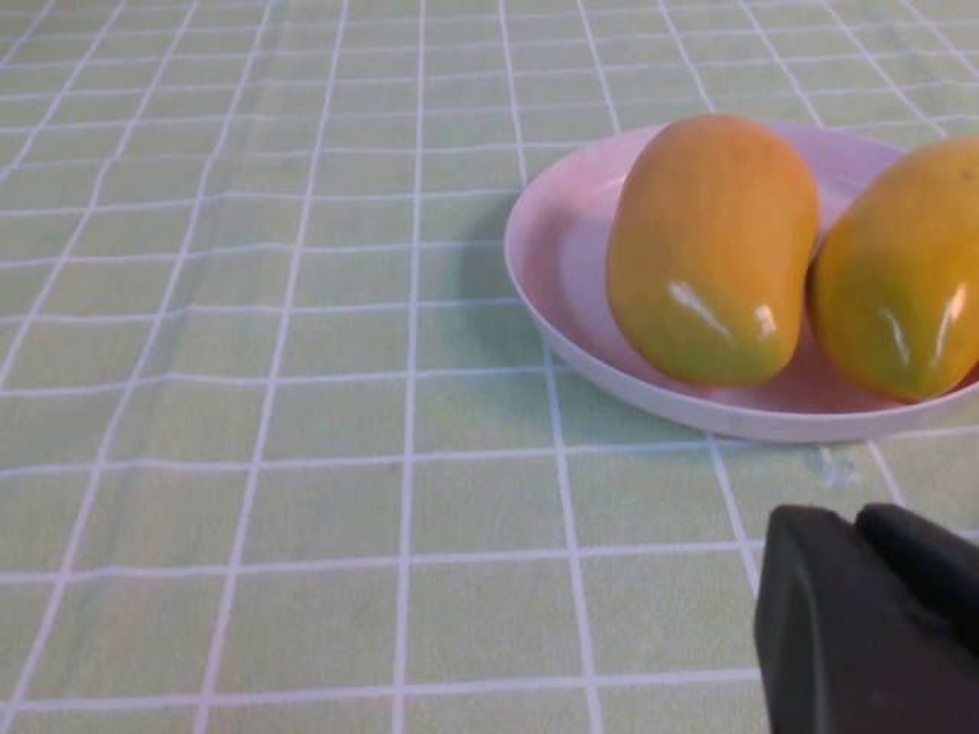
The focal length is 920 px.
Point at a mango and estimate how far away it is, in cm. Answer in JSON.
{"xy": [715, 222], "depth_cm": 28.0}
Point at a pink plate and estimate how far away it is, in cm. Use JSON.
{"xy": [559, 222], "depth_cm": 37.6}
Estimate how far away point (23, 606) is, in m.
0.26
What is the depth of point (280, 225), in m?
0.39
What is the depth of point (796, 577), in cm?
9.7
